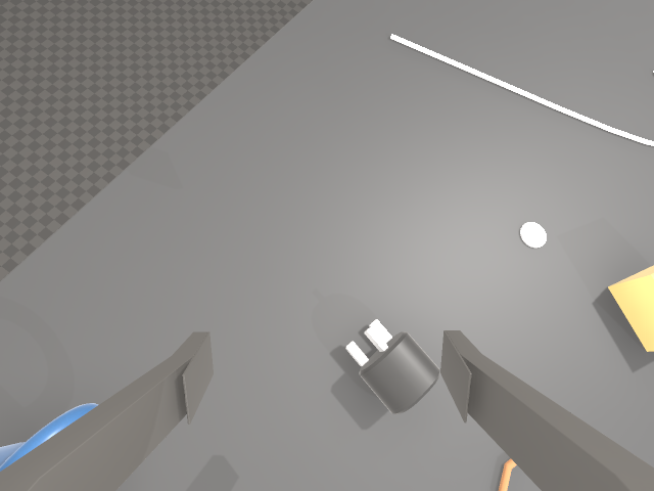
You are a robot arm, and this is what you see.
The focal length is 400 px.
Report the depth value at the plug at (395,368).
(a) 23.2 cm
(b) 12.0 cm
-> a
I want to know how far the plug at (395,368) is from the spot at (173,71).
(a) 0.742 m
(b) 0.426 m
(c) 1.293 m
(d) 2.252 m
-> c
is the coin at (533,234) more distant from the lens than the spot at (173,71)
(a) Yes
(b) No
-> b
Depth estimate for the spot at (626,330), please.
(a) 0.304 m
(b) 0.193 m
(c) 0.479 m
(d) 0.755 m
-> a
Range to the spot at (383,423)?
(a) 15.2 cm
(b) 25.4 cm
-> b
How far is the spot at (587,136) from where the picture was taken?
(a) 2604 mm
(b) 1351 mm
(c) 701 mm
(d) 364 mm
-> d
